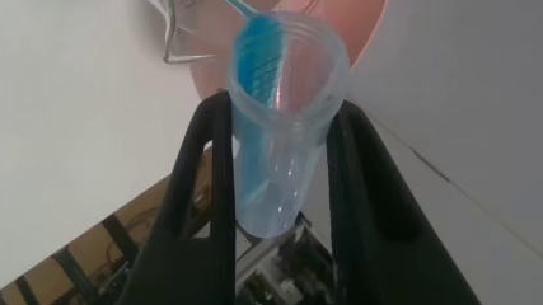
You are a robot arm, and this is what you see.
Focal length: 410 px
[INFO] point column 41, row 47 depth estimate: 20 cm
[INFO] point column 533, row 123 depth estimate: 33 cm
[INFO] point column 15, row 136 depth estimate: 23 cm
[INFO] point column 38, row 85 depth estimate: 22 cm
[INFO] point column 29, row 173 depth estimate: 26 cm
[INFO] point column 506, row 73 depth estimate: 32 cm
